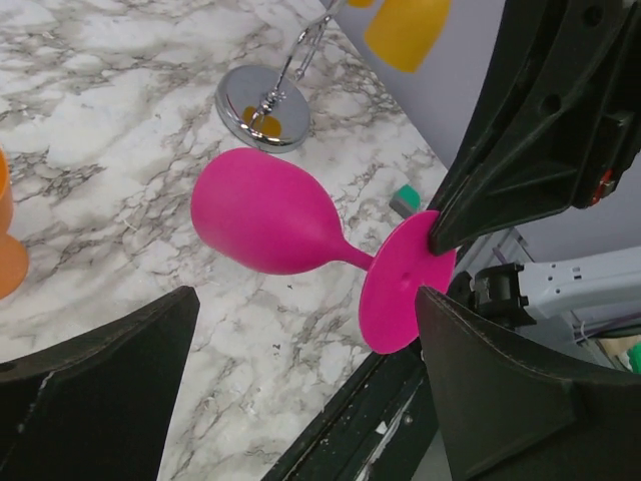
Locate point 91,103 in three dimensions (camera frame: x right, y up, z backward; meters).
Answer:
(-0.278, 0.170, -0.465)

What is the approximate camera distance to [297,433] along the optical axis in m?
0.445

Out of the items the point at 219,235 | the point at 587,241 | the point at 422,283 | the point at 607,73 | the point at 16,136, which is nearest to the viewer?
the point at 607,73

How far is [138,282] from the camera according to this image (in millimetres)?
418

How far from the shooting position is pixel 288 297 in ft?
1.651

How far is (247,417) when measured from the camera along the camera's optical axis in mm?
424

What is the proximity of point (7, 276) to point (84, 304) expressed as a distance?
0.226 ft

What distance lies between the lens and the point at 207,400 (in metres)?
0.410

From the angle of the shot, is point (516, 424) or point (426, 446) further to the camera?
point (426, 446)

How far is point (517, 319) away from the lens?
504 mm

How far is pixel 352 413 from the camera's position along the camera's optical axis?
48.7 centimetres

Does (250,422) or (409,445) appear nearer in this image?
(250,422)

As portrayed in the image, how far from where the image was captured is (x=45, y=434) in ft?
0.223

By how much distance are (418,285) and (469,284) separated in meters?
0.489

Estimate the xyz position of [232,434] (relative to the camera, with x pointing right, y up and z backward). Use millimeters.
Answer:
(-96, -198, -410)

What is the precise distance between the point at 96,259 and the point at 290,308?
0.740 feet

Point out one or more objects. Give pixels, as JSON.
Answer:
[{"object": "pink glass", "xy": [262, 224]}]

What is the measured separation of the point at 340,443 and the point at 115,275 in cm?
31.8
